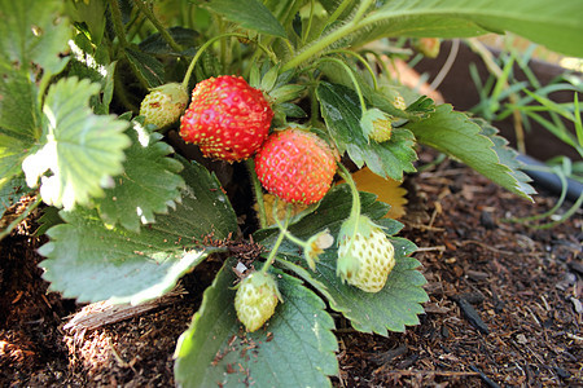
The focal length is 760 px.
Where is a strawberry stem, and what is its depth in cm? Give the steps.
Location: (211, 42)
Opposite edges: (188, 66), (258, 42)
Apparent size = √((258 - 188)² + (66 - 42)²) = 74 px
Actual size ≈ 2.4 cm
Depth = focal length · actual size / apparent size = 760 · 2.4 / 74 = 24.6 cm
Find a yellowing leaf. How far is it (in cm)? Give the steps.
Location: (382, 190)
Opposite edges: (356, 171), (404, 208)
Apparent size = √((404 - 356)² + (208 - 171)²) = 61 px
Actual size ≈ 2.4 cm
Depth = focal length · actual size / apparent size = 760 · 2.4 / 61 = 29.9 cm
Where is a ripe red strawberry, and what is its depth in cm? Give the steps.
Location: (227, 118)
Opposite edges: (183, 115), (270, 123)
Apparent size = √((270 - 183)² + (123 - 115)²) = 87 px
Actual size ≈ 2.7 cm
Depth = focal length · actual size / apparent size = 760 · 2.7 / 87 = 23.6 cm
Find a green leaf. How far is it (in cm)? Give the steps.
Location: (137, 252)
Opposite edges: (47, 278), (231, 211)
Apparent size = √((231 - 47)² + (278 - 211)²) = 196 px
Actual size ≈ 5.9 cm
Depth = focal length · actual size / apparent size = 760 · 5.9 / 196 = 22.9 cm
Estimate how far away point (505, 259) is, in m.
0.31
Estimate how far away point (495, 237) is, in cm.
33.0
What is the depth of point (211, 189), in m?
0.25
